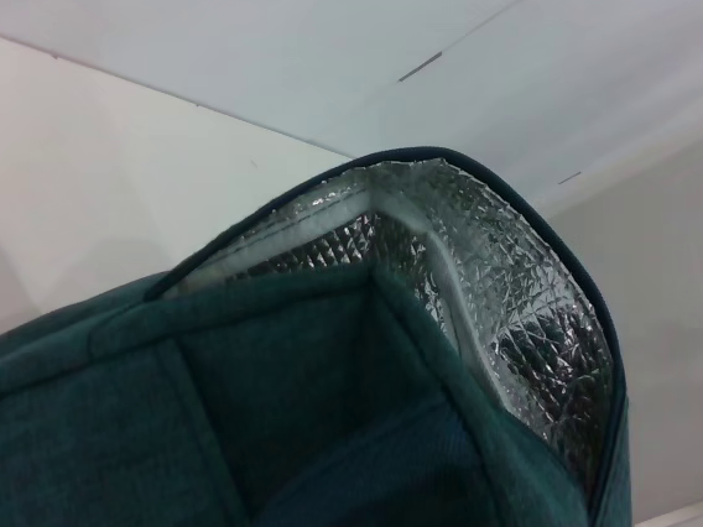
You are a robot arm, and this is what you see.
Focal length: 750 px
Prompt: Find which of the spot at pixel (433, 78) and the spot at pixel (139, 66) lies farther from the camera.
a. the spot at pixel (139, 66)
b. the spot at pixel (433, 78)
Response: b

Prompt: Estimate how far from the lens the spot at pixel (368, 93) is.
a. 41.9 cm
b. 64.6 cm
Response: b

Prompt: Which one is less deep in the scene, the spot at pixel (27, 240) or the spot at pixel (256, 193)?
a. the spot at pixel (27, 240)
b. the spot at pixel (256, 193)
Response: a

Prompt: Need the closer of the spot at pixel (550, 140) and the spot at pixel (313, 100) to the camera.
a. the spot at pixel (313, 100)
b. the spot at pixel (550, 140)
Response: a

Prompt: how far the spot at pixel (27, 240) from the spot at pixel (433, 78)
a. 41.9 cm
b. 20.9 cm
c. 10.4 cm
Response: a

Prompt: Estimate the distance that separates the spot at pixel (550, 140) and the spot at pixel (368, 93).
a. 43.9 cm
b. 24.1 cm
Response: a

